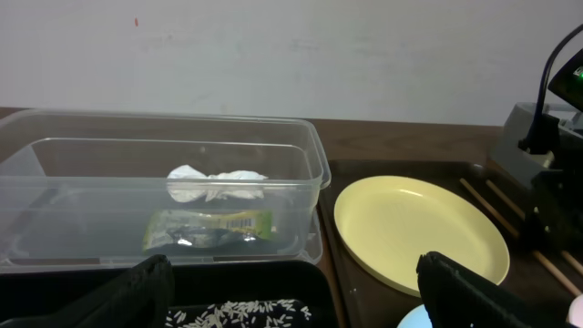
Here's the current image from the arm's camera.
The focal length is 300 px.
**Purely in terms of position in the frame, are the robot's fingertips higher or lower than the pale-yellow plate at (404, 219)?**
Lower.

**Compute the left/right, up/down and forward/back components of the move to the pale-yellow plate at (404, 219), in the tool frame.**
13.4 cm to the right; 14.7 cm down; 22.5 cm forward.

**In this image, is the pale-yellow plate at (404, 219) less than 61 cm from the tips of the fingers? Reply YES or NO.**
YES.

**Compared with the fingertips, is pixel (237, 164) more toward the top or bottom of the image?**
Top.

